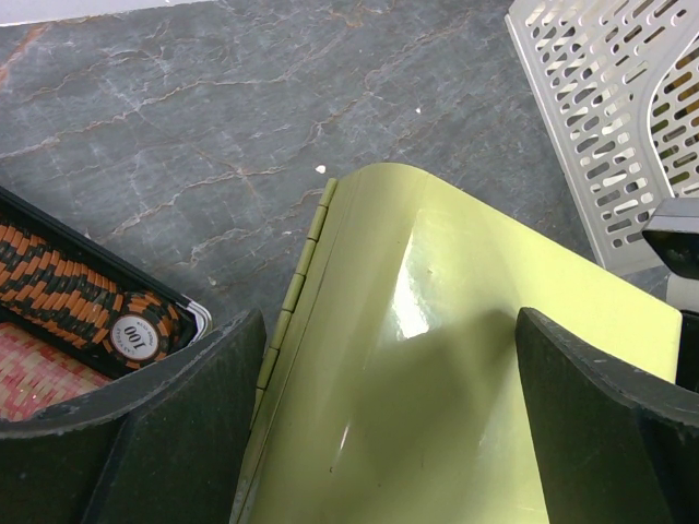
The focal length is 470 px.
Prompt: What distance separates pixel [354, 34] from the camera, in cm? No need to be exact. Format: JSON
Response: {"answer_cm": 38}

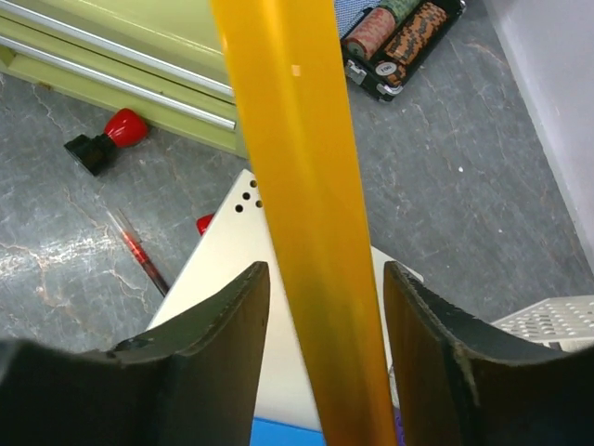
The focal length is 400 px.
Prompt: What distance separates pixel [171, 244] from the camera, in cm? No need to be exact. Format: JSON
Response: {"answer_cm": 44}

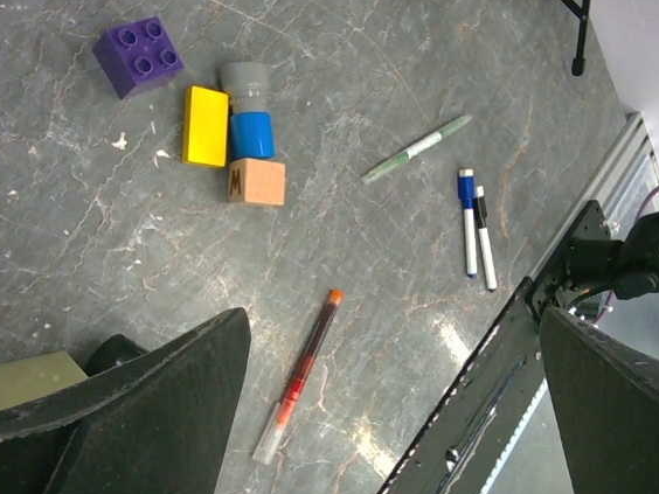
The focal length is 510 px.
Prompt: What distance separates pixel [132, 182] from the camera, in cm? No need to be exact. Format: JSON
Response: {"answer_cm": 34}

